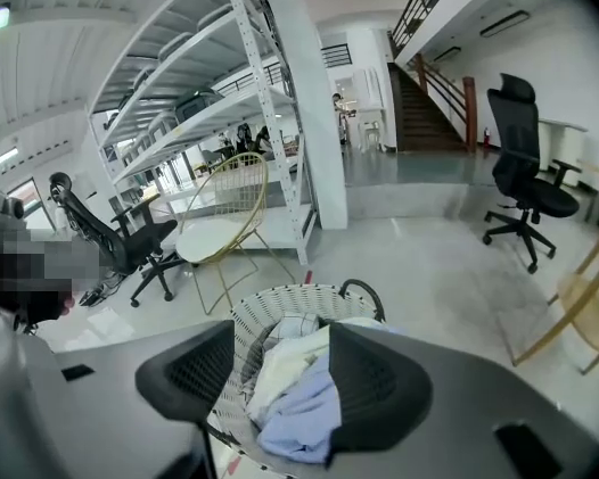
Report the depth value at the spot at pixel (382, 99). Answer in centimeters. 232.6 centimeters
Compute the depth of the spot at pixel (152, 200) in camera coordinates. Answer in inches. 35.3 inches
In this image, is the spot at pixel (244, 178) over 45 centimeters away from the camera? yes
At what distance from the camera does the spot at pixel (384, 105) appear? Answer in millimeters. 2329 millimeters
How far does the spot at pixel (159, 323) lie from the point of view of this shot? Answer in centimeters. 85.4 centimeters
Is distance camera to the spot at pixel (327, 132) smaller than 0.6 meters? no
